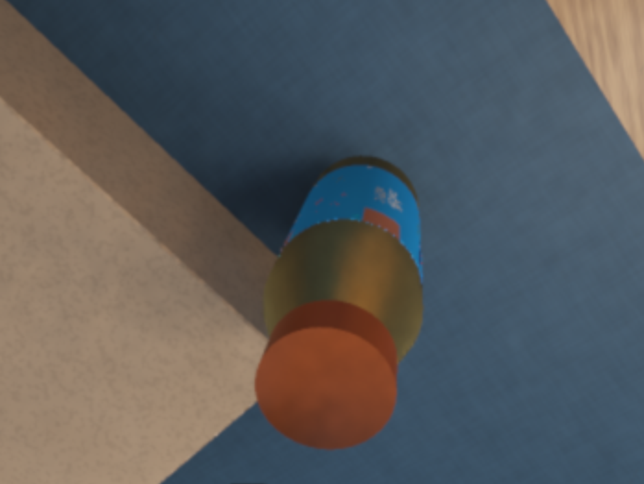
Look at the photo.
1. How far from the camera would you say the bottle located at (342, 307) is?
It's about 14.3 cm away.
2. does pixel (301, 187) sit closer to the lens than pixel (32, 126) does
No.
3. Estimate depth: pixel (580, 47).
It's about 22.8 cm away.
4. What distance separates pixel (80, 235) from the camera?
Roughly 21.1 cm from the viewpoint.
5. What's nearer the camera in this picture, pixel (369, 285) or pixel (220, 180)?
It's pixel (369, 285).
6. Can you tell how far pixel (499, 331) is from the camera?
I'd say 26.7 cm.
